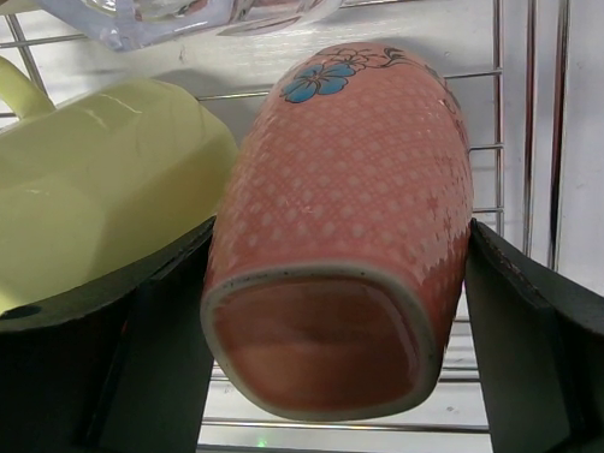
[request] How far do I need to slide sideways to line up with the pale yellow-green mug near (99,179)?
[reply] left by 7.0 cm
